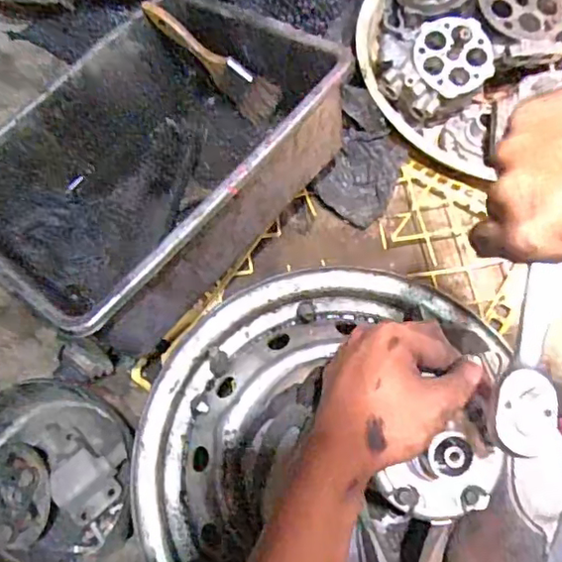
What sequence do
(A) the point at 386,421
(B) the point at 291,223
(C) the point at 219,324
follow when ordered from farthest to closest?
(B) the point at 291,223 > (C) the point at 219,324 > (A) the point at 386,421

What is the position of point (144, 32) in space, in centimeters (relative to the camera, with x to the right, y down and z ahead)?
(-16.4, -29.9, 71.9)

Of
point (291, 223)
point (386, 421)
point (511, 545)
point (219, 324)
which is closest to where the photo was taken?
point (386, 421)

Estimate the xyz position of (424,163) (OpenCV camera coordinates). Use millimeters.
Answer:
(181, -149, 748)

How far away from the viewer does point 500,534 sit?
1.360 ft

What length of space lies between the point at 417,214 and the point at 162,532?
18.08 inches

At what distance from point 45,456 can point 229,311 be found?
0.823ft

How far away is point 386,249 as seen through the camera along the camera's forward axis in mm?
729

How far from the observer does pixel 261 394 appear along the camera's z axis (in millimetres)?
527

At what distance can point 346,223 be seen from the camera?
0.732 meters

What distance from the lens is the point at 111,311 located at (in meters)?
0.509

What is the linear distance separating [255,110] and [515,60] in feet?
1.027

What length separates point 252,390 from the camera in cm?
53.2

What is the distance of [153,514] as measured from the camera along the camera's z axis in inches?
19.58

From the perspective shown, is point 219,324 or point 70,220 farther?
point 70,220

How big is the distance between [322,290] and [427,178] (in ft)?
0.872

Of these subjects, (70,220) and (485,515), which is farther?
(70,220)

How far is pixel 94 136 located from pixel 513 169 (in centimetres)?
54.3

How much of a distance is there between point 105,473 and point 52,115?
407 mm

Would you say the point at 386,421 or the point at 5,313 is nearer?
the point at 386,421

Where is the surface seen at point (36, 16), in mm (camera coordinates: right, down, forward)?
(-330, -356, 808)

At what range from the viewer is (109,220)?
0.706 m

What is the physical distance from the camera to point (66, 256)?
0.677 m
